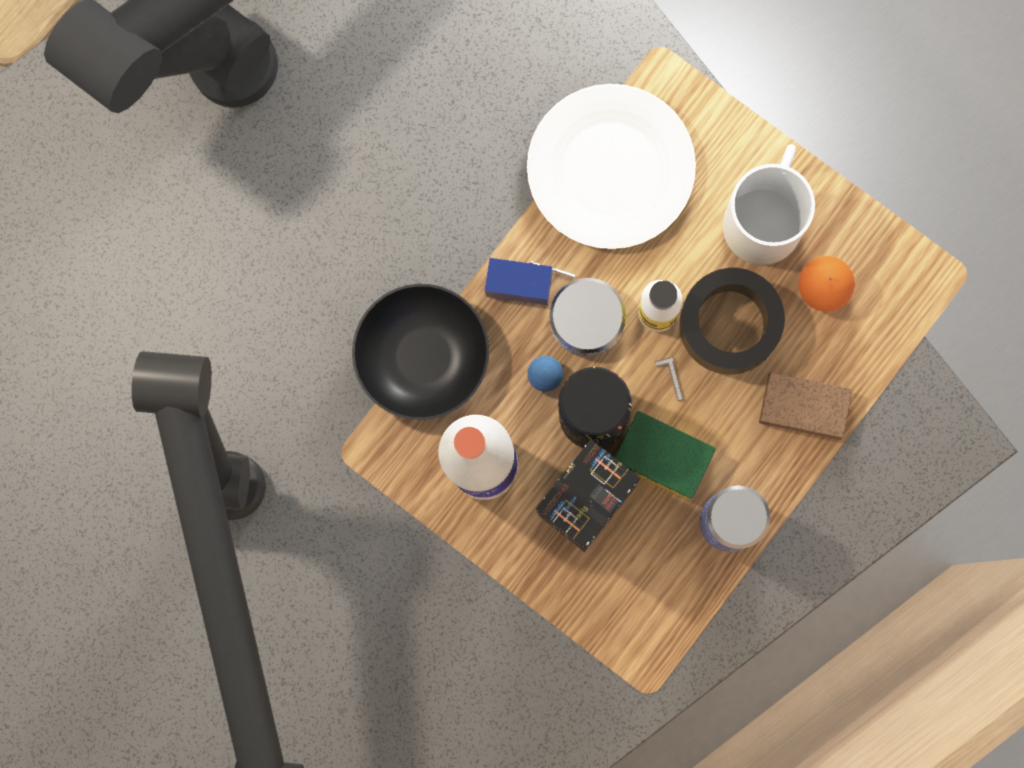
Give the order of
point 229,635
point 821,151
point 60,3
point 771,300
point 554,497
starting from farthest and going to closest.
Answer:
point 821,151 > point 60,3 > point 771,300 > point 554,497 > point 229,635

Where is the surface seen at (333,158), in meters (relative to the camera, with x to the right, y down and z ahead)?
(-0.205, -0.259, 2.071)

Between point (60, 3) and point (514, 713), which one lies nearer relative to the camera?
point (514, 713)

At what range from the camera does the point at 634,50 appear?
2.075 meters

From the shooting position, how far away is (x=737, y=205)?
2044 mm

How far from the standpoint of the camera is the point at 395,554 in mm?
2015

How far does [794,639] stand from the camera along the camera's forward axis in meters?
2.804

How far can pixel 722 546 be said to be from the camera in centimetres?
191.8

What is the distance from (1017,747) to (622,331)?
1.179 meters

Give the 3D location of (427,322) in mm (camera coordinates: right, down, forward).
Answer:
(-95, -69, 2039)

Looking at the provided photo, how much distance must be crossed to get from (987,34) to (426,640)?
4.957 feet

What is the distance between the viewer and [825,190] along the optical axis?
2047mm

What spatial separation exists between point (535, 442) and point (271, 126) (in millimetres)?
476

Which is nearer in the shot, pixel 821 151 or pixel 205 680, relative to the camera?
pixel 205 680

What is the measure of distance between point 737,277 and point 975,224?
101.9 centimetres

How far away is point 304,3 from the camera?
82.47 inches

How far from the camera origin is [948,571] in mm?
2774
